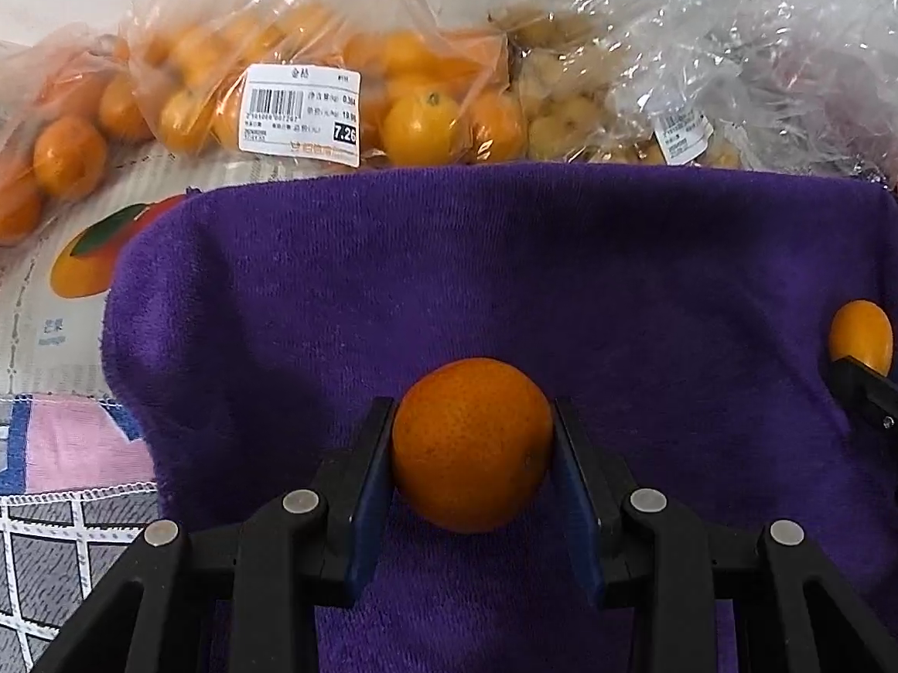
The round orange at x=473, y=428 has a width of 1.3 in.
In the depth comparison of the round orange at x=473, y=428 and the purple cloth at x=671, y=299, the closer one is the round orange.
